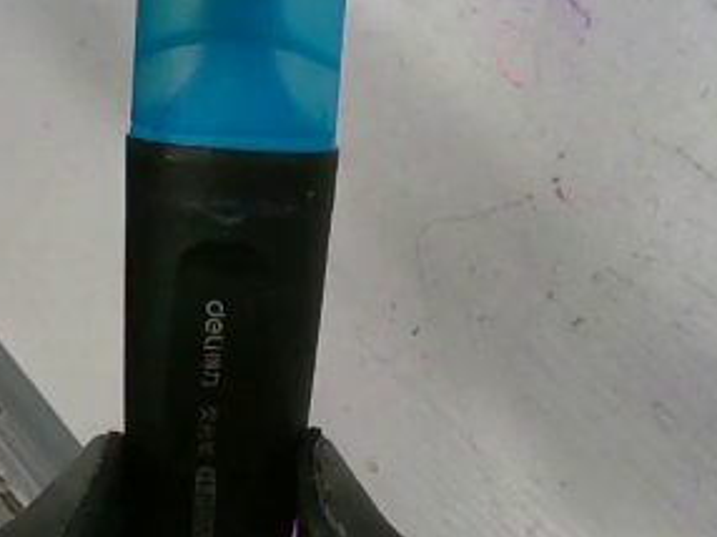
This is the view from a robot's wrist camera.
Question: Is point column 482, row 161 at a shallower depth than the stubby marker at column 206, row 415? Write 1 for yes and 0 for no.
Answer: 0

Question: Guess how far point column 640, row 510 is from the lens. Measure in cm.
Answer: I'd estimate 24 centimetres.

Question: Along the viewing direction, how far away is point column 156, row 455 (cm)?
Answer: Looks like 13 centimetres.

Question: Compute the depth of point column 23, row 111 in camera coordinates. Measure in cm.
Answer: I'd estimate 32 centimetres.

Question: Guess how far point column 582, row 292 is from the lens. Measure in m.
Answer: Point column 582, row 292 sits about 0.25 metres away.

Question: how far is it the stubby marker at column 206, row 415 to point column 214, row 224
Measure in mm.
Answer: Best guess: 26 millimetres.

